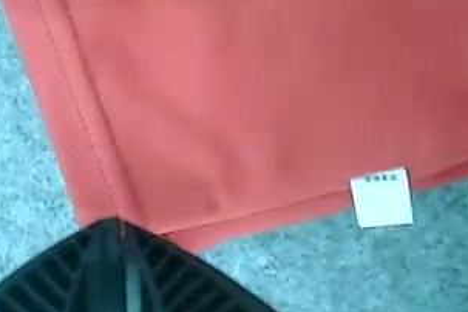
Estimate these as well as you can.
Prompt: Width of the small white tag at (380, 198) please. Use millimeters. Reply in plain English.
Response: 15 millimeters wide.

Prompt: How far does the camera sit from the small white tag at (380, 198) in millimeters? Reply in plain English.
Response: About 194 millimeters from the camera.

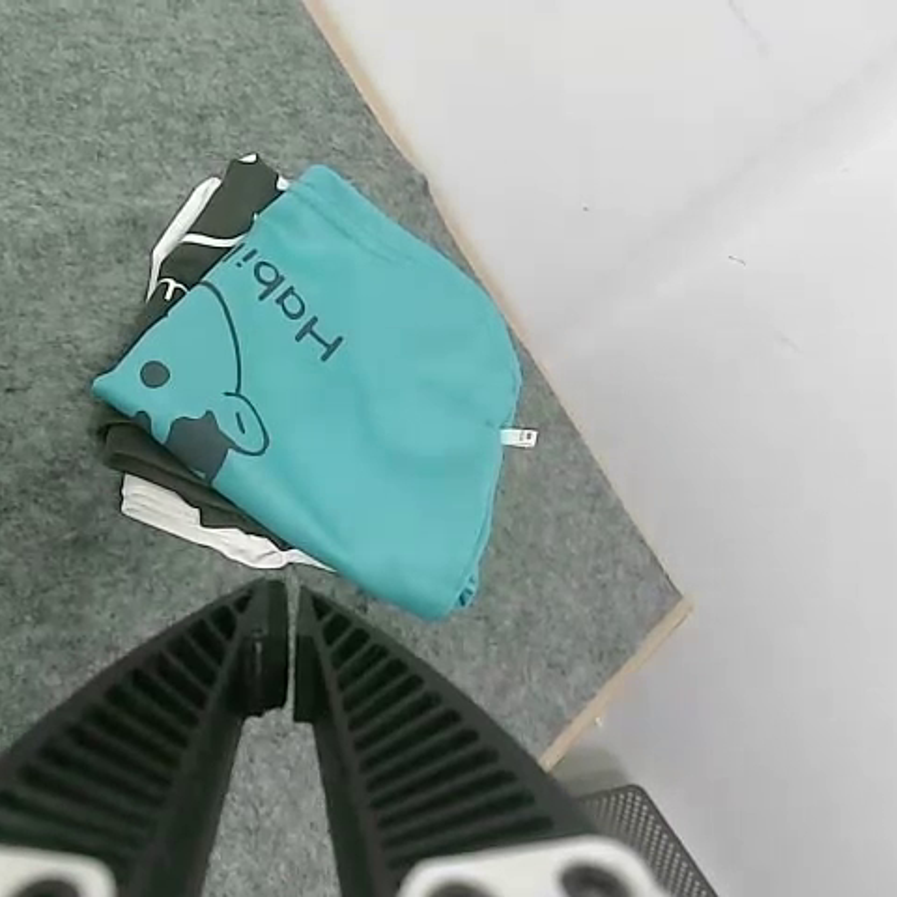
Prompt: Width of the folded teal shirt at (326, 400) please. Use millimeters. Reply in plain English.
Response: 139 millimeters wide.

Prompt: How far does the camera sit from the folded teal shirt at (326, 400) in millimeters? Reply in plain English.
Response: About 317 millimeters from the camera.

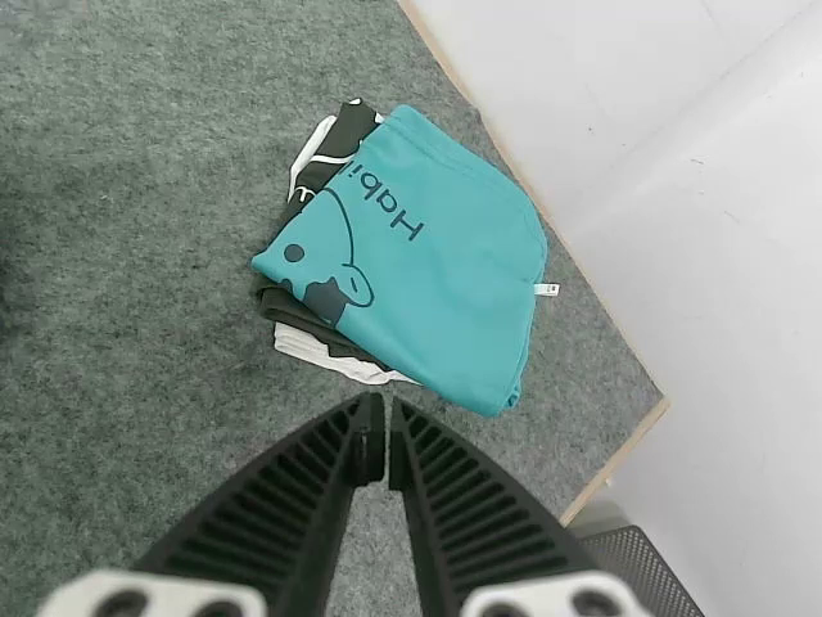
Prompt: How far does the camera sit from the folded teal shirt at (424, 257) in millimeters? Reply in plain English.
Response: About 324 millimeters from the camera.

